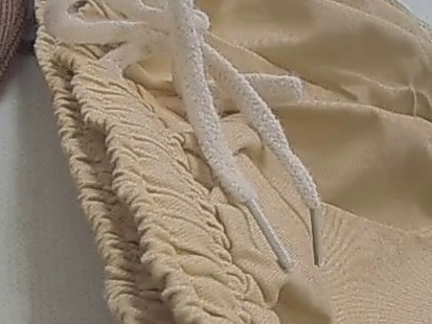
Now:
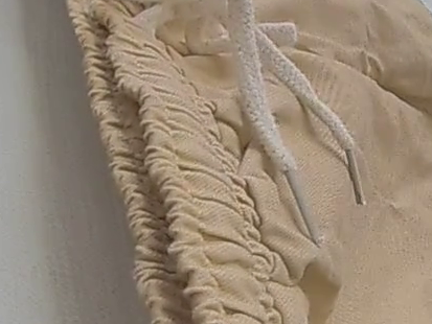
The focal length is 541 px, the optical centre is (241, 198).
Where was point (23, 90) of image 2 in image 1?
out of view
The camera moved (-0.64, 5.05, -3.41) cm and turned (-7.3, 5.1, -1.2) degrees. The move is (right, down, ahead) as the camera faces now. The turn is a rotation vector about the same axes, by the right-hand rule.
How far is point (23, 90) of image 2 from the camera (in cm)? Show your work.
Same point in image 1: out of view, so can't triangulate
Depth by eye ≈ 16.5 cm
